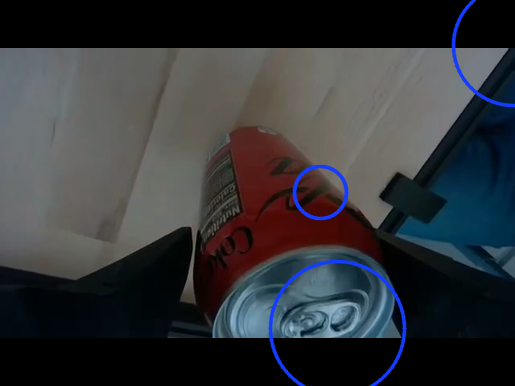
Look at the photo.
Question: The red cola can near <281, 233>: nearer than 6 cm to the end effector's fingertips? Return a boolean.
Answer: True

